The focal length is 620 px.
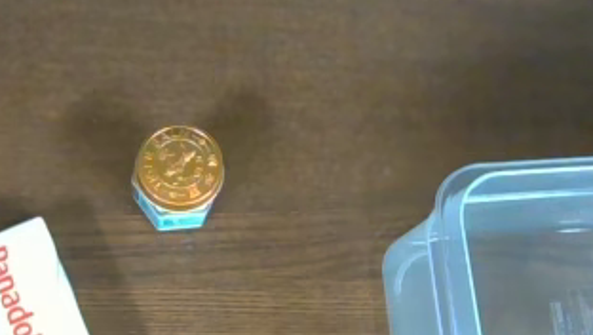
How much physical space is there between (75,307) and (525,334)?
9.18 inches

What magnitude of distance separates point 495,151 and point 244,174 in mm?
146

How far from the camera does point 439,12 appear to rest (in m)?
0.394

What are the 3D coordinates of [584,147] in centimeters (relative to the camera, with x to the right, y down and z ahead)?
(16.5, -1.0, 38.4)

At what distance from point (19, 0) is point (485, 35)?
0.273 meters

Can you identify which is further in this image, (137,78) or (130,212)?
(137,78)

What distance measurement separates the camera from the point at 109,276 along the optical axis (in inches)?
11.74

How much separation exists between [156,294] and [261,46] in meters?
0.153

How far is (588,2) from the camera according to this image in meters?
0.420

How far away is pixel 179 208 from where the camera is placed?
0.270 metres

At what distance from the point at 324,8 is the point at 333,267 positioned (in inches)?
6.08

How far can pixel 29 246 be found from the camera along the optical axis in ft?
0.877

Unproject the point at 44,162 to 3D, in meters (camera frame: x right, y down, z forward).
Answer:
(-0.132, -0.003, 0.310)

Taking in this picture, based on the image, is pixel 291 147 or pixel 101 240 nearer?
pixel 101 240

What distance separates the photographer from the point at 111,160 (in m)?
0.318

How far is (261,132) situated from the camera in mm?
342

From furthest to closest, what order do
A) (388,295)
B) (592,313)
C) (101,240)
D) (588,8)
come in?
(588,8) → (592,313) → (388,295) → (101,240)

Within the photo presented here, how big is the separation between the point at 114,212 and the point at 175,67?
0.293ft

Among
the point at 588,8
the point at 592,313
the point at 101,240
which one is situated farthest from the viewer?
the point at 588,8

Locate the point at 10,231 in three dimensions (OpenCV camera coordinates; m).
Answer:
(-0.131, 0.029, 0.268)

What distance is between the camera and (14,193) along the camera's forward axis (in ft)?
0.989

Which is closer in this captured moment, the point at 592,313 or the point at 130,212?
the point at 130,212

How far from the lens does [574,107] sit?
0.392 m
